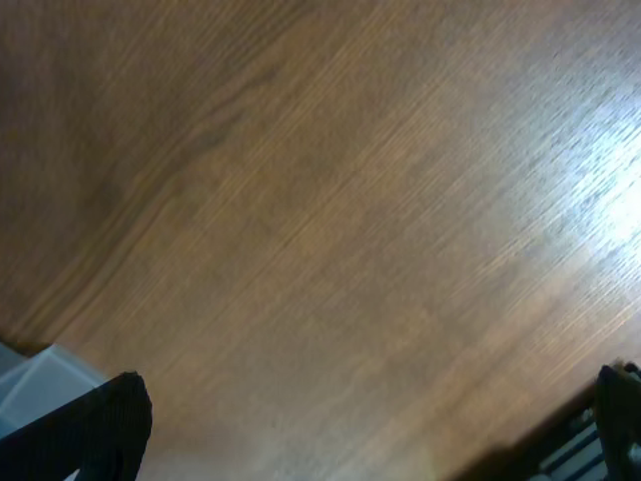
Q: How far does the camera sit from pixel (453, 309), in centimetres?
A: Estimated at 29.8 centimetres.
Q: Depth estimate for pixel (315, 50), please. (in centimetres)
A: I'd estimate 25.4 centimetres.
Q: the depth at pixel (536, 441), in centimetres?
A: That's 32.6 centimetres.
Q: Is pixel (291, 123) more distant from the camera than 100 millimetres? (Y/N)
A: Y.
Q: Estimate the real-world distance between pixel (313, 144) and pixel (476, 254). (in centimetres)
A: Somewhere around 12.9 centimetres.
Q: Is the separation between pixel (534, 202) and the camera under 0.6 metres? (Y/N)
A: Y.
